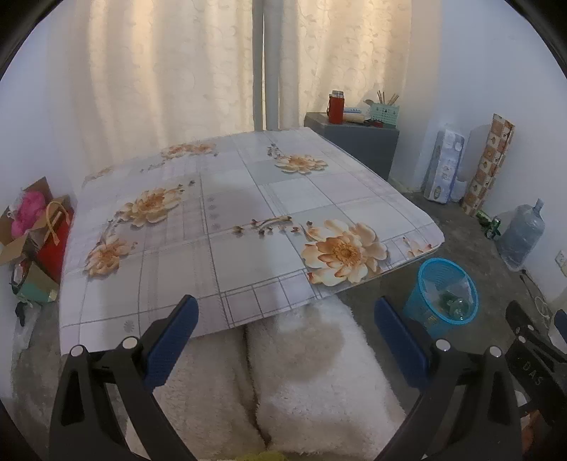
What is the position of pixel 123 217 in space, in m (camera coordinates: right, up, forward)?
(-0.286, 0.036, 0.311)

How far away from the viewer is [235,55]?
0.77 m

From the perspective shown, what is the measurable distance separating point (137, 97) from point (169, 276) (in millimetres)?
1083

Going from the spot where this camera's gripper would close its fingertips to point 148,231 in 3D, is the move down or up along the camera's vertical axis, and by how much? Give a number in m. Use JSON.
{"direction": "up", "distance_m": 0.044}

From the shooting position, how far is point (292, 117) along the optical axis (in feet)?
3.45

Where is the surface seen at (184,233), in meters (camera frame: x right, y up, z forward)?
(-0.139, 0.006, 0.285)

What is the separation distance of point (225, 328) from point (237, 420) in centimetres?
10.0

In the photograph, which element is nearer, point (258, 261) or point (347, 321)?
point (347, 321)

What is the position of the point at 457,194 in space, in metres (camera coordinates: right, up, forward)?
(1.262, 0.312, 1.184)

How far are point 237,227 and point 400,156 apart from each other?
4.617ft

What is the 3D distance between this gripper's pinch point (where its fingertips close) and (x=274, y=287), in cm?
10.0

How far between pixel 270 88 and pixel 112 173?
0.82m

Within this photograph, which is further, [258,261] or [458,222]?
[458,222]

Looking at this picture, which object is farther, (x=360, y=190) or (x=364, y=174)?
(x=364, y=174)

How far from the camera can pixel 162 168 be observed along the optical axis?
17.54 inches

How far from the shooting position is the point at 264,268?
246mm

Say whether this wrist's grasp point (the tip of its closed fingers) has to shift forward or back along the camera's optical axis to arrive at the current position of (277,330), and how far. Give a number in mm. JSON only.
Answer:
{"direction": "forward", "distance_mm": 63}

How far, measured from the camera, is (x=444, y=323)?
1.511 ft

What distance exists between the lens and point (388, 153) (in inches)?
46.59

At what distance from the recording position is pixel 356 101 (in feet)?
3.85

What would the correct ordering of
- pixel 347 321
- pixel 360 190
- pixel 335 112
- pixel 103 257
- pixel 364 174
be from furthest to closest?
1. pixel 335 112
2. pixel 364 174
3. pixel 360 190
4. pixel 103 257
5. pixel 347 321

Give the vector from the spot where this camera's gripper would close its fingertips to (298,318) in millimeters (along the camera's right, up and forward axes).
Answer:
(15, -44, 72)

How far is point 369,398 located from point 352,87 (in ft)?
4.97

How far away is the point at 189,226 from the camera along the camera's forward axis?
0.30 m

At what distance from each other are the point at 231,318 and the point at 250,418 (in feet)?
0.36

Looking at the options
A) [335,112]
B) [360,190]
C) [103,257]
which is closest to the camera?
[103,257]

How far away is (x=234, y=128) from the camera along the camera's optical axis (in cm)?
105.0
